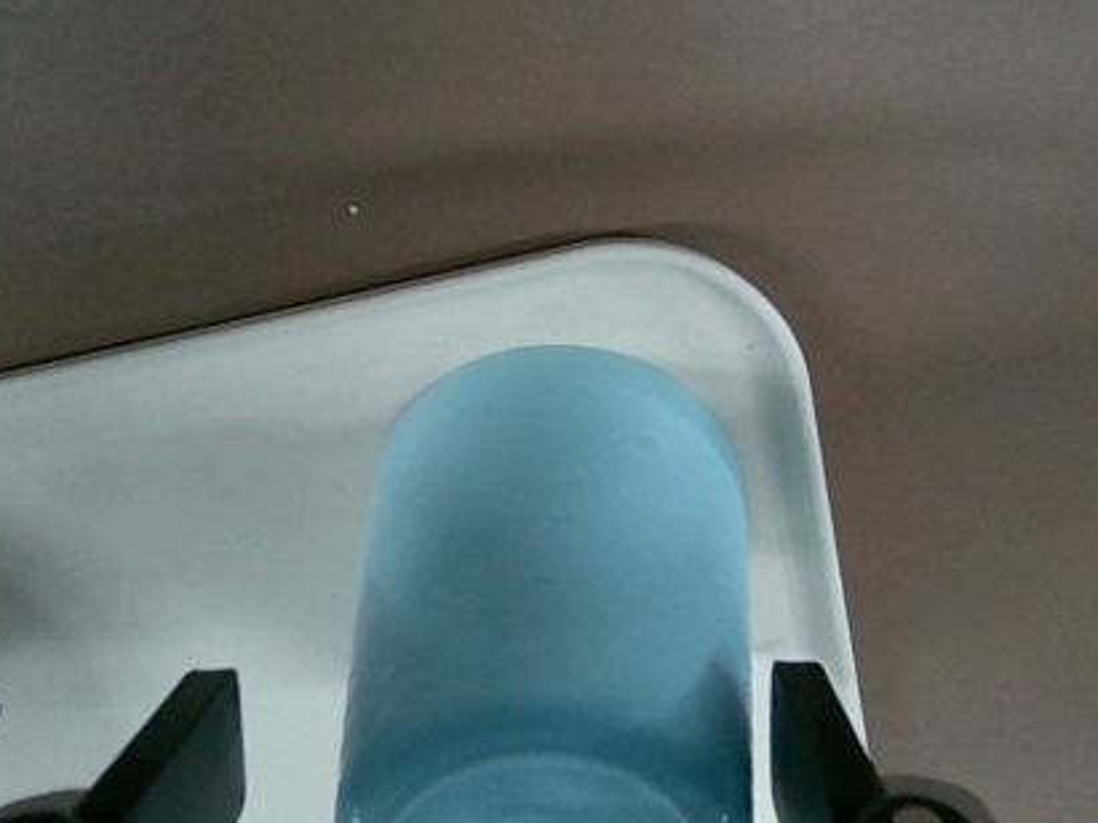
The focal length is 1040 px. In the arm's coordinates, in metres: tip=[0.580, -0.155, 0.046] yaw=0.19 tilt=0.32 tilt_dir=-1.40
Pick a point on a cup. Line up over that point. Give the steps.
Cup: at (546, 618)
Spot straight below the gripper: (509, 697)
Gap right in the image ≈ 0.008 m
Gap up in the image ≈ 0.029 m
Image right, in the arm's axes = (cos(yaw), sin(yaw)) = (cos(0.19), sin(0.19)) = (0.982, 0.189)
Image up, in the arm's axes = (-sin(yaw), cos(yaw)) = (-0.189, 0.982)
Move = gap right · image right + gap up · image up = 0.008 · (0.982, 0.189) + 0.029 · (-0.189, 0.982) = (0.002, 0.030) m
Goal = tip + move = (0.580, -0.155) + (0.002, 0.030) = (0.582, -0.125) m
Distance to move = √(0.002² + 0.030²) = 0.030 m
Lined up before moving (within 0.02 m)? 0.030 ≥ 0.02, so no
